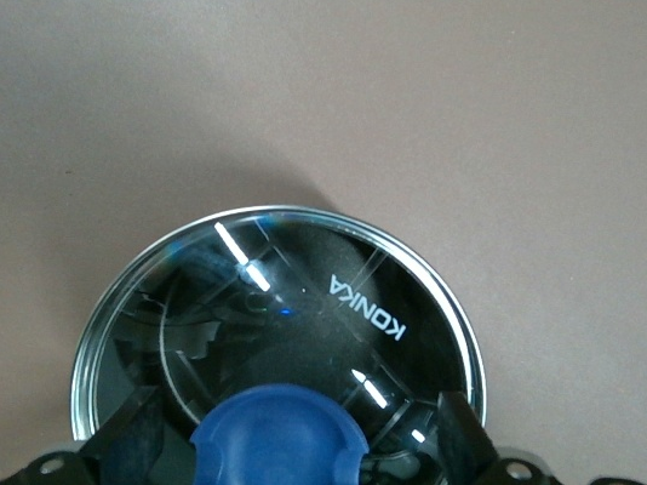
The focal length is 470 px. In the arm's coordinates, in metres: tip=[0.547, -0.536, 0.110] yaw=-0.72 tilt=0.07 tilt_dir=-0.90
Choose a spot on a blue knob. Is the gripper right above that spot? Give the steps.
Blue knob: pixel (278, 457)
Going straight down, the gripper lands at: (301, 418)
Gap right in the image: about -0.007 m
Gap up in the image: about -0.004 m
Image right, in the arm's axes = (cos(yaw), sin(yaw)) = (cos(-0.72), sin(-0.72)) = (0.752, -0.659)
Image up, in the arm's axes = (-sin(yaw), cos(yaw)) = (0.659, 0.752)
Move = gap right * image right + gap up * image up = -0.007 * (0.752, -0.659) + (-0.004) * (0.659, 0.752) = (-0.008, 0.002) m
New position = tip + move = (0.547, -0.536) + (-0.008, 0.002) = (0.539, -0.534) m
Distance to move = sqrt((-0.008)^2 + 0.002^2) = 0.008 m
Lined up (within 0.02 m)? 0.008 < 0.02, so yes
